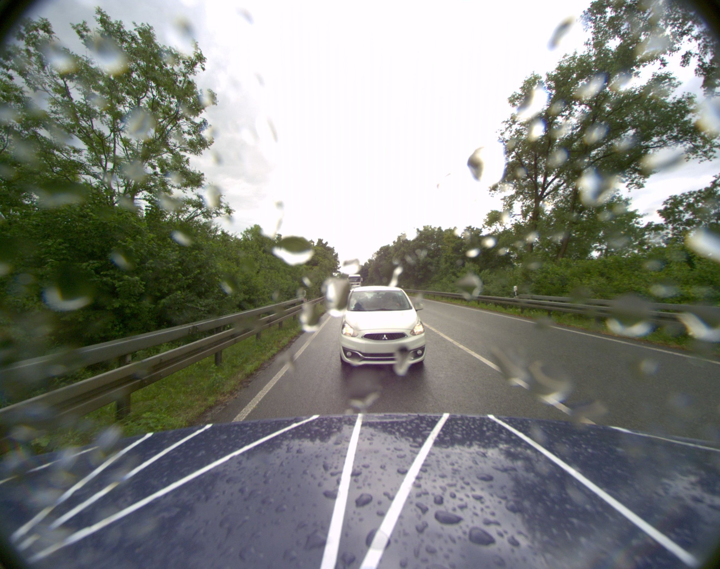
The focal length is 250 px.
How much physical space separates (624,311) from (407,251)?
29.2 m

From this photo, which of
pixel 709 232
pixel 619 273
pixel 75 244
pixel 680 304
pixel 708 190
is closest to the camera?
pixel 75 244

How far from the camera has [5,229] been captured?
5.01 m

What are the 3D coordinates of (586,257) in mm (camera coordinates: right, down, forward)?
(22854, -3076, 25710)

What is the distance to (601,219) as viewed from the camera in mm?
23527

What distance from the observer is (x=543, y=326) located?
8.85 m

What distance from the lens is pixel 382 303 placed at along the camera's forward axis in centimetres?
670

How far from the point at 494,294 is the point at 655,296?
912cm

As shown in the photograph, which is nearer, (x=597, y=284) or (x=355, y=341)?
(x=355, y=341)

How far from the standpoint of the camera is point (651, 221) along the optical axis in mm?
26378

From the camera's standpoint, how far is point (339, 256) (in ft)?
226

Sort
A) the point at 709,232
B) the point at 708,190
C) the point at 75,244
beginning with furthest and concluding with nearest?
1. the point at 708,190
2. the point at 709,232
3. the point at 75,244

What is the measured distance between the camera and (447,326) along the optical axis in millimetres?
9364

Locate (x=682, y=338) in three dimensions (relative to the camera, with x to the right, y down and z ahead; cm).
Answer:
(751, 120, 592)

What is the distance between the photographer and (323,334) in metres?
8.53

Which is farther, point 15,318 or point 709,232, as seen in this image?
point 709,232

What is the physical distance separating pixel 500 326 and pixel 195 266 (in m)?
10.0

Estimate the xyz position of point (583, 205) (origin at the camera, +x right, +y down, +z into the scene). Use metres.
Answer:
(20.72, -7.59, 23.60)

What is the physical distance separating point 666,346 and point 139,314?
1213 cm

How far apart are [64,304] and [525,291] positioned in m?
17.4

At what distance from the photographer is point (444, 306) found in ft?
55.5

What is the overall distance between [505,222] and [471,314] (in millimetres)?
23063

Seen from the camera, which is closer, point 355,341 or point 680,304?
point 355,341
